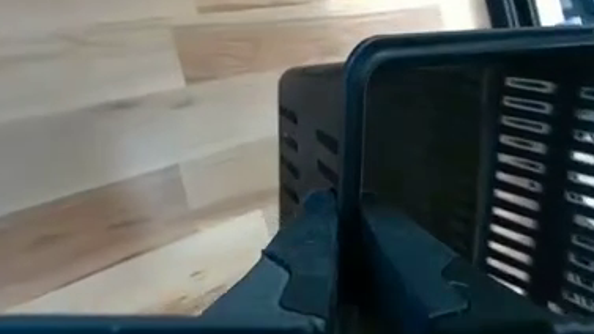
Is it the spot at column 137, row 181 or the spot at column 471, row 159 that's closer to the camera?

the spot at column 471, row 159

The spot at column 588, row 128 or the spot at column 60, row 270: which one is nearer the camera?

the spot at column 588, row 128

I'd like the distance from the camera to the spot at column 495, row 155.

18.6 cm

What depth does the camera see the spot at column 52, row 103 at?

26.9 cm

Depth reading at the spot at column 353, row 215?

9.3 cm

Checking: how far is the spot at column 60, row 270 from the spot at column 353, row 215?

22.4 cm

